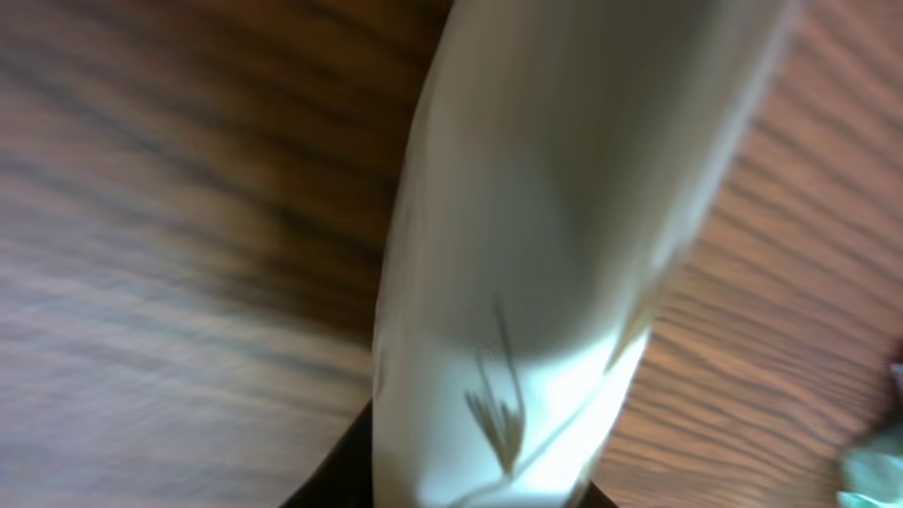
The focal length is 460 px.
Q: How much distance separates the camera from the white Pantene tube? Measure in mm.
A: 79 mm
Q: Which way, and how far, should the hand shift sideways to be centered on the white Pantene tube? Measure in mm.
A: 24 mm right
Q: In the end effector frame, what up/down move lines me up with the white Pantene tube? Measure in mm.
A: 62 mm up
